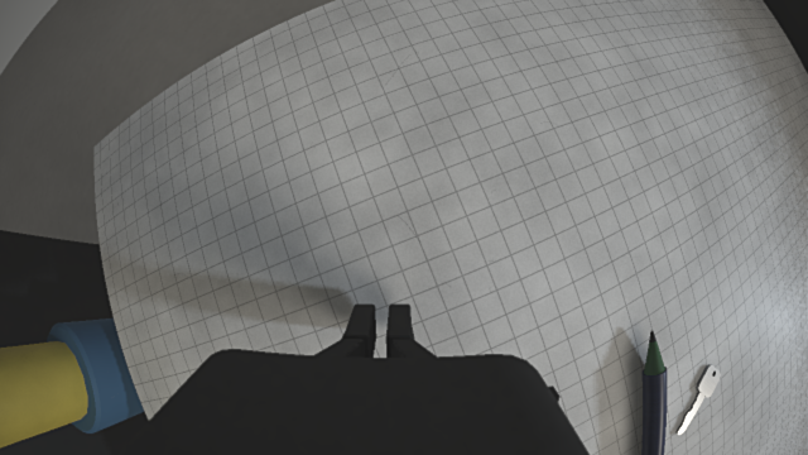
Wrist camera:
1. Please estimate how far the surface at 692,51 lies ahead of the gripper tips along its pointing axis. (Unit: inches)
About 1.9 inches
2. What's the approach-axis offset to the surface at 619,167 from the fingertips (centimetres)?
About 2.4 centimetres
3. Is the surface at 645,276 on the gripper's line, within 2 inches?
No
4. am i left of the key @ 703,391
Yes
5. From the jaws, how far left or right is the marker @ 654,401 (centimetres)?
14.5 centimetres to the right
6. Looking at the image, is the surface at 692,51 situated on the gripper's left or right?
Right
